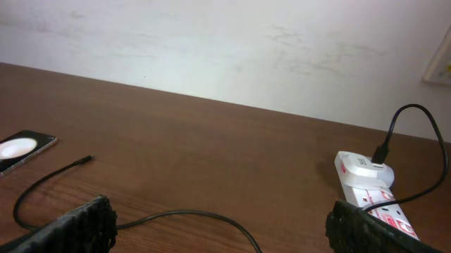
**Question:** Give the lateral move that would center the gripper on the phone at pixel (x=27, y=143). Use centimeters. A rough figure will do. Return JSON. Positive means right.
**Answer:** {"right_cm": -33}

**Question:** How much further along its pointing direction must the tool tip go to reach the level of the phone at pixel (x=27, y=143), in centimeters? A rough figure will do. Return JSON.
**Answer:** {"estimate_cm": 26}

